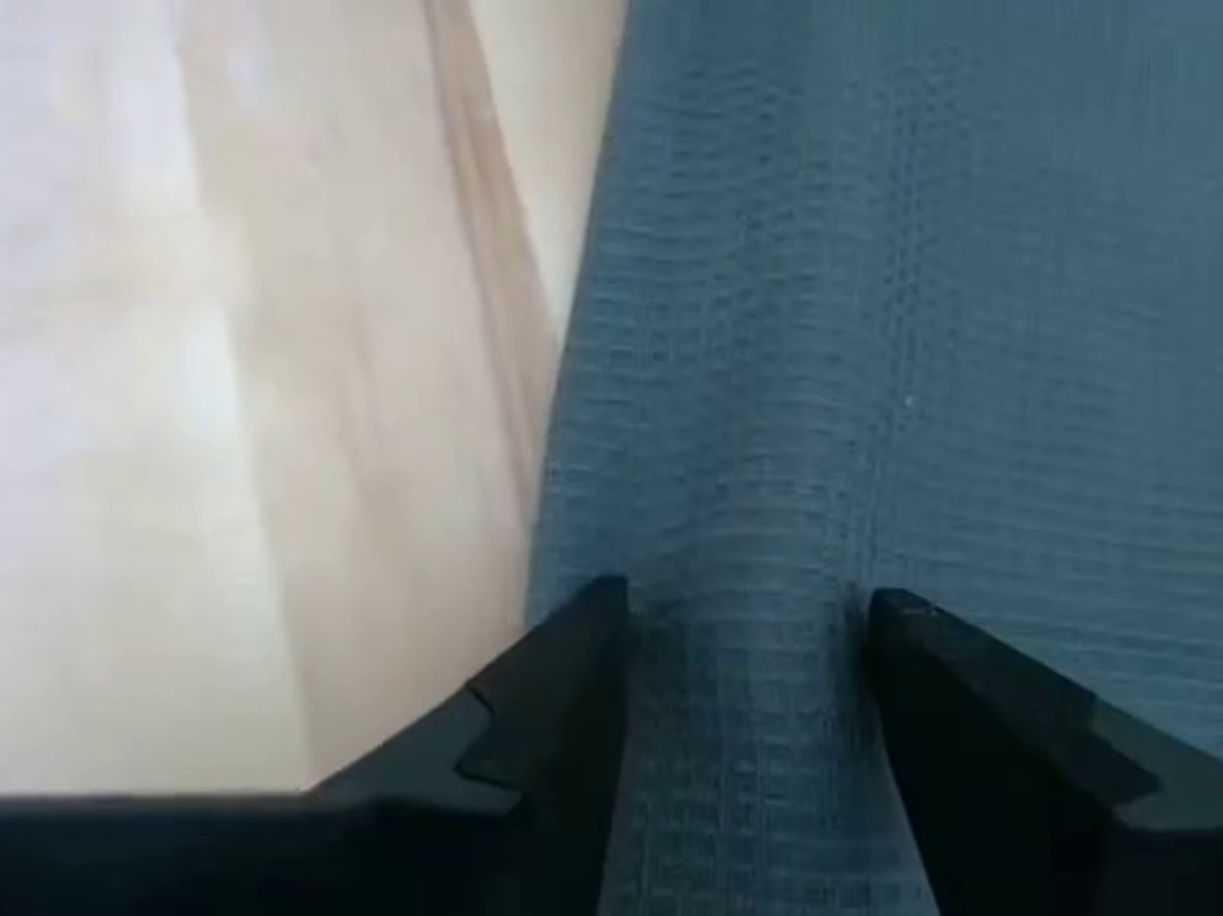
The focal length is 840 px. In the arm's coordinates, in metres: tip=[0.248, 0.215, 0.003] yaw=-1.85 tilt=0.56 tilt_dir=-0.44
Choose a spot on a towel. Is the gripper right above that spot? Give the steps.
Towel: at (737, 612)
Going straight down, the gripper lands at: (755, 614)
Error right in the image: about -0.002 m
Error up in the image: about 0.000 m
Image right, in the arm's axes = (cos(yaw), sin(yaw)) = (cos(-1.85), sin(-1.85)) = (-0.276, -0.961)
Image up, in the arm's axes = (-sin(yaw), cos(yaw)) = (0.961, -0.276)
Move = error right * image right + error up * image up = -0.002 * (-0.276, -0.961) + 0.000 * (0.961, -0.276) = (0.001, 0.002) m
Target = tip + move = (0.248, 0.215) + (0.001, 0.002) = (0.249, 0.217) m
Length of the move = sqrt(0.001^2 + 0.002^2) = 0.002 m
Lined up (within 0.02 m)? 0.002 < 0.02, so yes
